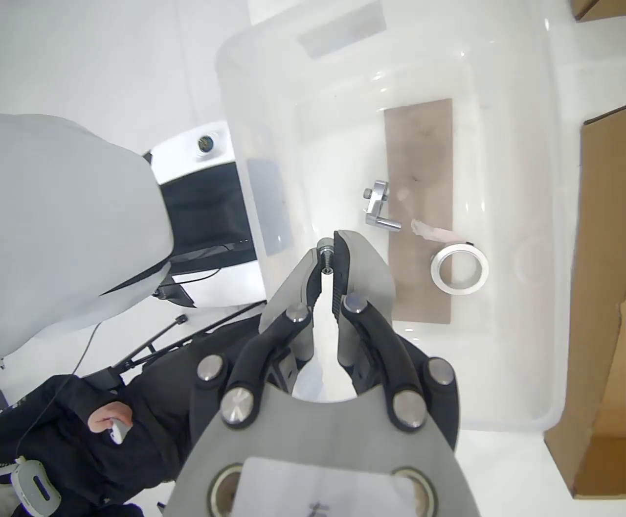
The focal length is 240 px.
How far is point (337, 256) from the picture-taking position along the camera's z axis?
120mm

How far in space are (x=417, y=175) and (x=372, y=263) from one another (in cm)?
15.4

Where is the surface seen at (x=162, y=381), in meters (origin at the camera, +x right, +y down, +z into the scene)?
(-0.507, 0.434, 0.696)

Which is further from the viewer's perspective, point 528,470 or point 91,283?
point 528,470

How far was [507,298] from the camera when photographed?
220 mm

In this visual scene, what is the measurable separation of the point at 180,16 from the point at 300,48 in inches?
55.00

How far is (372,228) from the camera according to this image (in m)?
0.246

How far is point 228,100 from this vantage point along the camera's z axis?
160mm

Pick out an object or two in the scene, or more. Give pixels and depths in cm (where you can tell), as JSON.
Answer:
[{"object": "clear plastic bin", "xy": [498, 162]}, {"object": "bent metal bracket", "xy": [378, 211], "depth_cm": 22.4}, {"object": "silver ring", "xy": [459, 268]}, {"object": "small metal bolt", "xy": [325, 250], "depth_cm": 12.5}, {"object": "brown card strip", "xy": [420, 146], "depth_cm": 21.7}]

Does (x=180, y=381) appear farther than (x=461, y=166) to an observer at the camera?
Yes

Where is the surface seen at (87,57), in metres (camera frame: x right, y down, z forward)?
(-1.340, -1.059, 1.156)

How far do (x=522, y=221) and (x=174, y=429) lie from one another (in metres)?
1.052

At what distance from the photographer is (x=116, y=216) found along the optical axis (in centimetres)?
22.9

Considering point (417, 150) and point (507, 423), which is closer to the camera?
point (507, 423)

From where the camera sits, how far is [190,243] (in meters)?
0.704

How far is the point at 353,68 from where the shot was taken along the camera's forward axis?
0.218 metres

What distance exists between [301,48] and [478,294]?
0.265 m

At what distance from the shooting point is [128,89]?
1127mm
